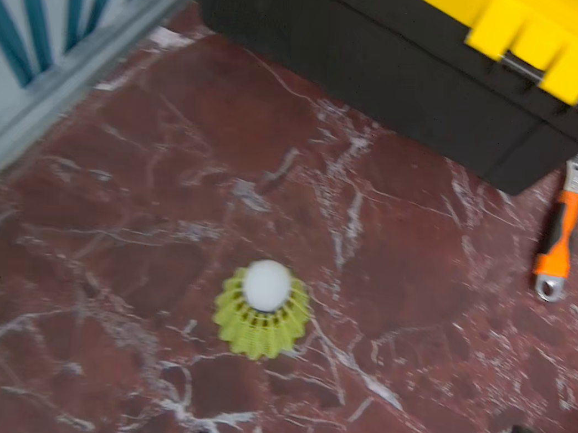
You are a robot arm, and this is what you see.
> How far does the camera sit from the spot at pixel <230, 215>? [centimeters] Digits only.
29.7
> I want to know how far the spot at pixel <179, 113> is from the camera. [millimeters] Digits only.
326
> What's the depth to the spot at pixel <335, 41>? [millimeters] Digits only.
290
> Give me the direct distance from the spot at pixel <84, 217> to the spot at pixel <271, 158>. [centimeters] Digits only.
13.6
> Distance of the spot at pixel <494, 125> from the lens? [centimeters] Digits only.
27.1
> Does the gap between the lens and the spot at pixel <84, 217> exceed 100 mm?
yes
